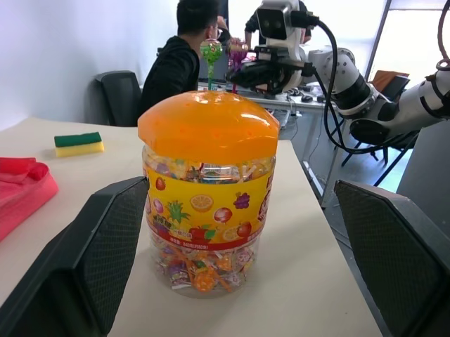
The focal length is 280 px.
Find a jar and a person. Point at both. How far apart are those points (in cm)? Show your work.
Jar: pixel (209, 211), depth ≈ 25.0 cm
Person: pixel (175, 63), depth ≈ 106.6 cm
Difference across the image ≈ 48.0 cm
Depth difference = 106.6 − 25.0 = 81.6 cm
Distance = √(difference across the image² + depth difference²) = √(48.0² + 81.6²) = 94.7 cm
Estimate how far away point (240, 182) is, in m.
0.238
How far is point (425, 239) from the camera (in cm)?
6.1
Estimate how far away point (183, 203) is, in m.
0.251
